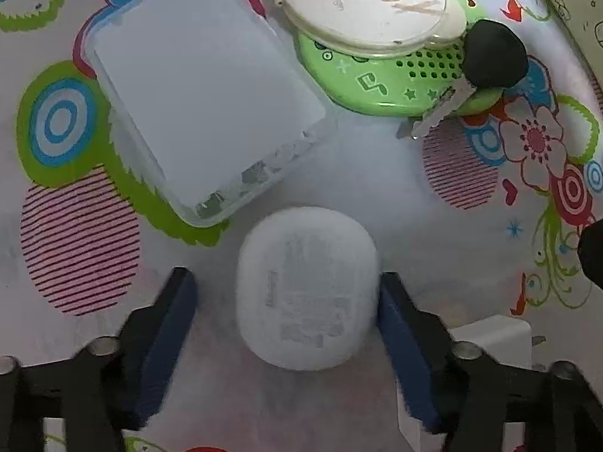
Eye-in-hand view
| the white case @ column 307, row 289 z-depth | 0.107 m |
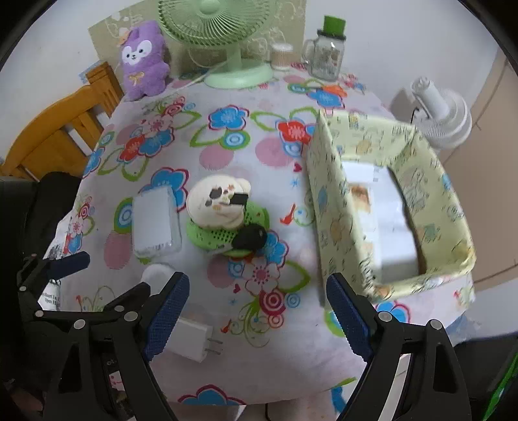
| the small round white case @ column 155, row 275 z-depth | 0.205 m |
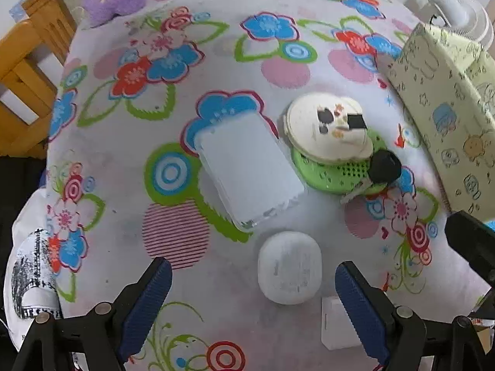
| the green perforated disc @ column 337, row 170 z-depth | 0.192 m |
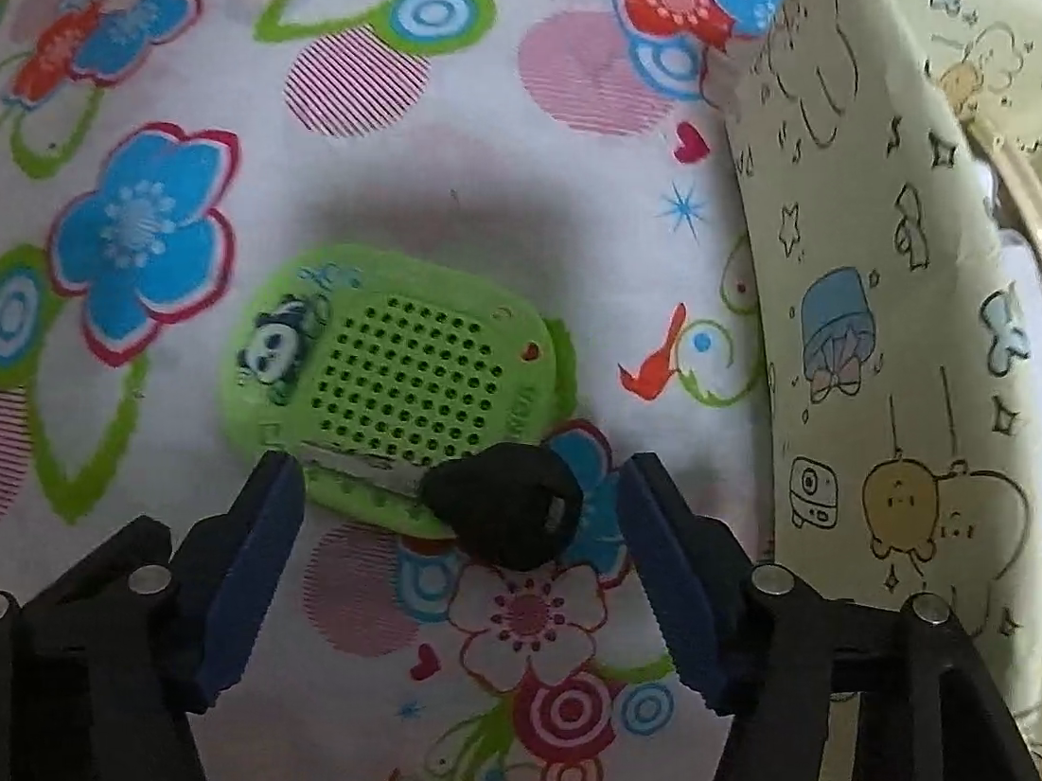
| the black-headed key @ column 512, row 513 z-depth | 0.136 m |
